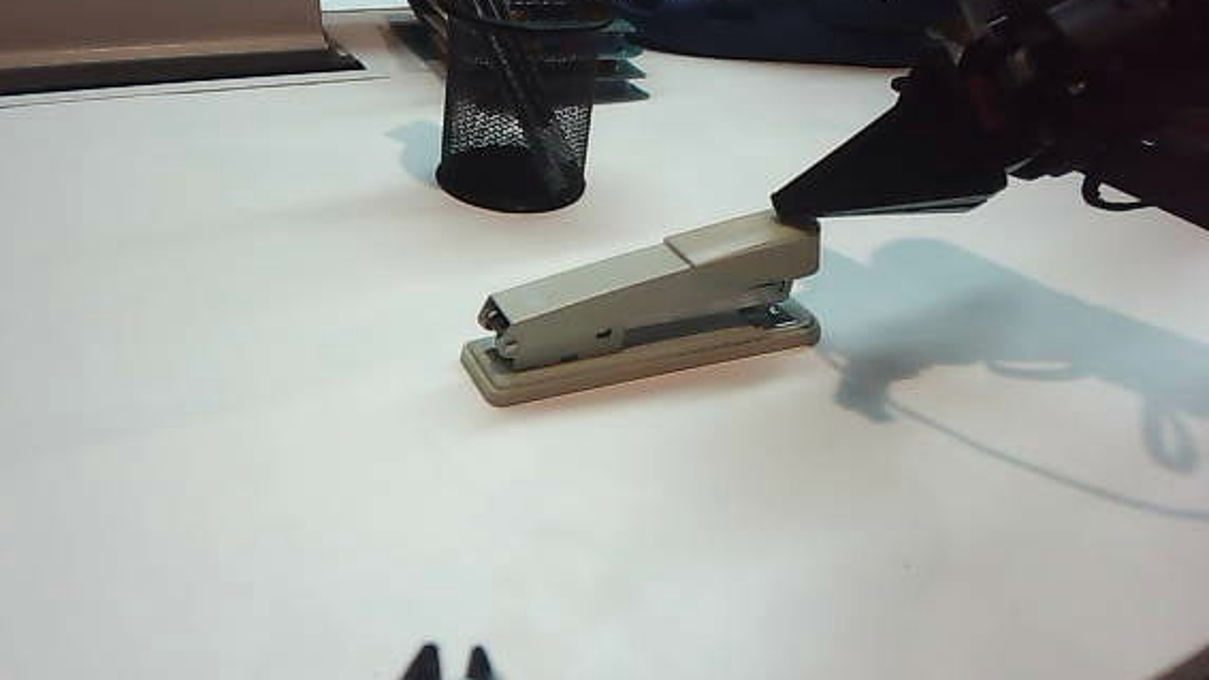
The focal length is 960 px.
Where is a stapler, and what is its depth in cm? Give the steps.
Location: (704, 297)
Endpoints: (469, 342), (814, 272)
Size in the image = sqrt((814 - 469)**2 + (342 - 272)**2) = 352 px
Physical size ~ 14.8 cm
Depth = focal length * physical size / size in the image = 960 * 14.8 / 352 = 40.4 cm
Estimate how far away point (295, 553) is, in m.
0.296
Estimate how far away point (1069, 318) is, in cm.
46.6
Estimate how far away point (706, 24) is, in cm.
77.0
